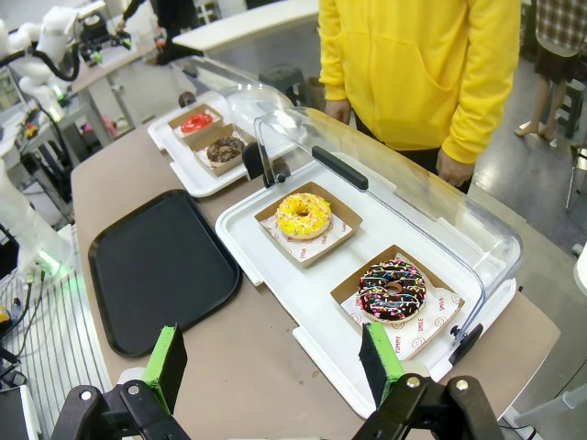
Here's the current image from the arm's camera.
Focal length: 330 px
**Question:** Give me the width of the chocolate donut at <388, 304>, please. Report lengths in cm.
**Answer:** 9.5 cm.

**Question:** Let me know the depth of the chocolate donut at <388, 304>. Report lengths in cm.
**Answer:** 43.0 cm.

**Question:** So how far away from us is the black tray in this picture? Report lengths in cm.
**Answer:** 66.0 cm.

